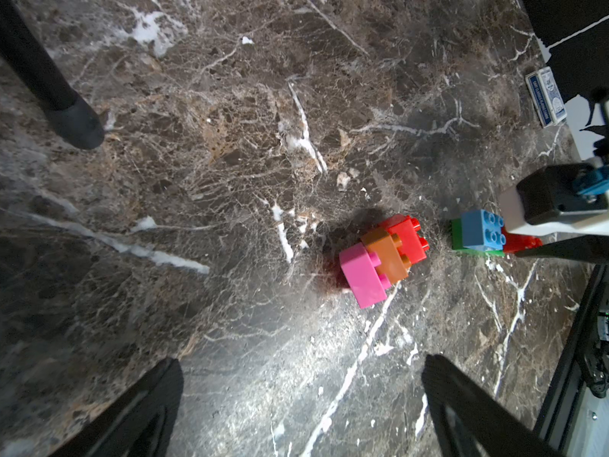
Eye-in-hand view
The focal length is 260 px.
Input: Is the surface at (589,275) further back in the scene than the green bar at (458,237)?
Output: yes
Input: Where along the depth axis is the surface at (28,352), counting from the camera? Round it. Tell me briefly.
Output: Looking through the camera, the surface at (28,352) is about 11 centimeters away.
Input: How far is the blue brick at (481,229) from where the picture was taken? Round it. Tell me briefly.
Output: From the viewpoint of this photo, the blue brick at (481,229) is 24 centimeters away.
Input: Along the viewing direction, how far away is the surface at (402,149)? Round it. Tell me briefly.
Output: The depth of the surface at (402,149) is 26 centimeters.
